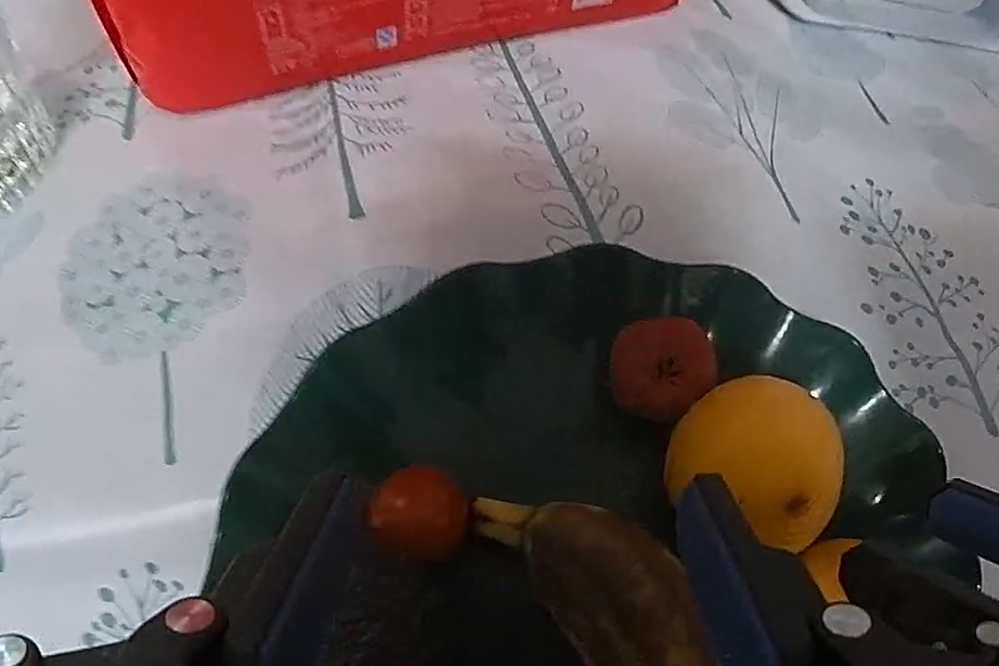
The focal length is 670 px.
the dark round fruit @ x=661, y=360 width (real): 3.3 centimetres
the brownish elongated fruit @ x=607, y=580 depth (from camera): 15.0 centimetres
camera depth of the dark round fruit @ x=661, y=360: 19.7 centimetres
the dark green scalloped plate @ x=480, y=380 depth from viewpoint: 21.0 centimetres
